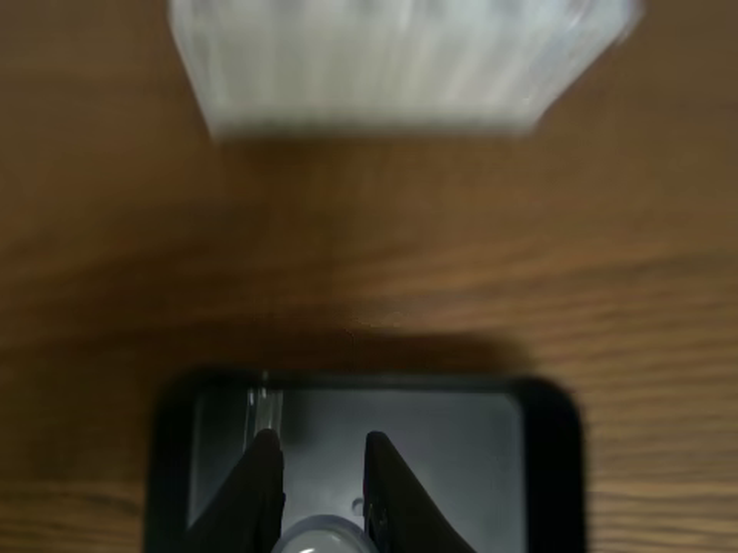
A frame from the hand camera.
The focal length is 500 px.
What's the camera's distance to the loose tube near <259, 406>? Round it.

Approximately 0.25 meters

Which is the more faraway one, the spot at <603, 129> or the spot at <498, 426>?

The spot at <603, 129>

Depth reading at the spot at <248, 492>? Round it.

Approximately 0.07 meters

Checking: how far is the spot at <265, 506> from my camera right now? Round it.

Approximately 0.08 meters

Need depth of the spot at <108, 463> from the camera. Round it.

Approximately 0.23 meters

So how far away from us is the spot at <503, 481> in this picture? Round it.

Approximately 0.26 meters

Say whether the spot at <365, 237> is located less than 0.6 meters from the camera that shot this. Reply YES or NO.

YES

